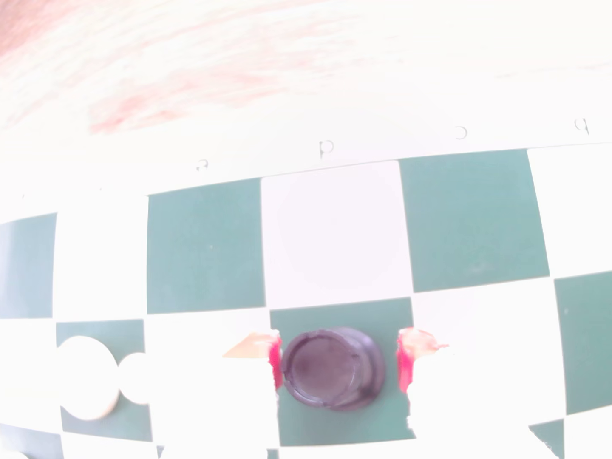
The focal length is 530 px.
Input: Can you see whether the surface at (233, 151) or the rook @ (331, 369) is farther from the camera?
Output: The surface at (233, 151)
Input: Can you tell how far the surface at (399, 179) is from the camera? Give it in millimetres.
Output: 138 millimetres
Input: The surface at (417, 132) is how far from the camera? Give it in millimetres.
Output: 141 millimetres
Input: How much distance separates the camera from the surface at (124, 109)? Give it in millimetres.
Output: 164 millimetres
Input: If I drew a straight line from the rook @ (331, 369) to the surface at (462, 262), how long would it be? Give it in millimetres.
Output: 47 millimetres
